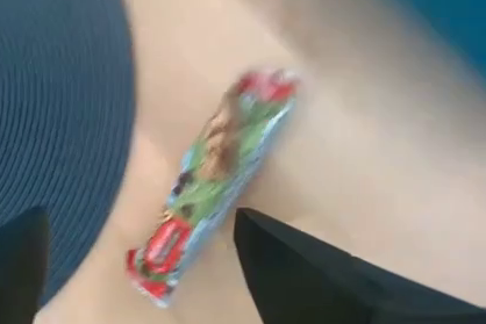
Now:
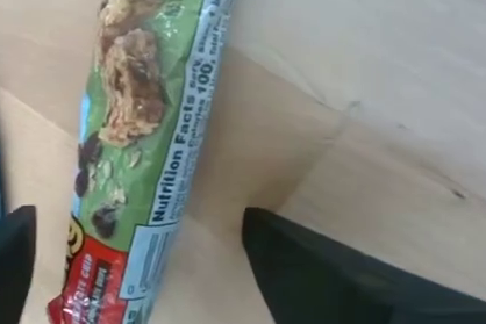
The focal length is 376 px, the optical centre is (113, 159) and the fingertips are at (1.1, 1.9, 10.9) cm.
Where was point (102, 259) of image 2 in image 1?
[181, 227]
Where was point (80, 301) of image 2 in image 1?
[158, 245]
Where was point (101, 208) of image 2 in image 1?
[187, 204]
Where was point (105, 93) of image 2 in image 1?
[205, 154]
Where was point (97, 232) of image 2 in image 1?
[182, 214]
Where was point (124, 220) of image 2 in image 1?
[198, 212]
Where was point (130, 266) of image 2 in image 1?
[193, 235]
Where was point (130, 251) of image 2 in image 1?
[195, 227]
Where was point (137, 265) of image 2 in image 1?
[195, 236]
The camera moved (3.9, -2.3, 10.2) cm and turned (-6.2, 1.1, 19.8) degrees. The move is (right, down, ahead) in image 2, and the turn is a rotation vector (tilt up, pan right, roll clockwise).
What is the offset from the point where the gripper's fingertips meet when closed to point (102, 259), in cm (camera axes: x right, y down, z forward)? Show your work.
In image 1: (181, 227)
Lens distortion: small
With the camera's turn undone = (181, 227) rotated by (6.2, -1.1, -19.8) degrees = (185, 161)
Shift in y = 161 - 259 = -98 px
Pixels from centre = 161 - 159 = 2 px
Depth = (focal length * move down - pixels from centre * move ahead) / shift = (376 * (-2.3) - 2 * 10.2) / (-98) = (-864.8 - 20.4) / (-98) = -885.2 / (-98) = 9.0 cm
Right of the camera = (x - centre x) * depth / focal length = (102 - 113) * 9.0 / 376 = -0.3 cm
Down from the camera = (y - centre y) * depth / focal length = (259 - 159) * 9.0 / 376 = 2.4 cm
Offset = (right, down, depth) - fingertips = (-0.3, 2.4, 9.0) - (1.1, 1.9, 10.9) = (-1.4, 0.5, -1.9) cm
If I closed now, would that point be between the fingertips? yes
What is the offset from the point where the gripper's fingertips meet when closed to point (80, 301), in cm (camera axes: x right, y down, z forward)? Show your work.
In image 1: (158, 245)
Lens distortion: small
With the camera's turn undone = (158, 245) rotated by (6.2, -1.1, -19.8) degrees = (169, 185)
Shift in y = 185 - 301 = -116 px
Pixels from centre = 185 - 159 = 26 px
Depth = (focal length * move down - pixels from centre * move ahead) / shift = (376 * (-2.3) - 26 * 10.2) / (-116) = (-864.8 - 265.2) / (-116) = -1130 / (-116) = 9.7 cm
Right of the camera = (x - centre x) * depth / focal length = (80 - 113) * 9.7 / 376 = -0.9 cm
Down from the camera = (y - centre y) * depth / focal length = (301 - 159) * 9.7 / 376 = 3.7 cm
Offset = (right, down, depth) - fingertips = (-0.9, 3.7, 9.7) - (1.1, 1.9, 10.9) = (-2.0, 1.8, -1.2) cm
If I closed now, would that point be between the fingertips? maybe
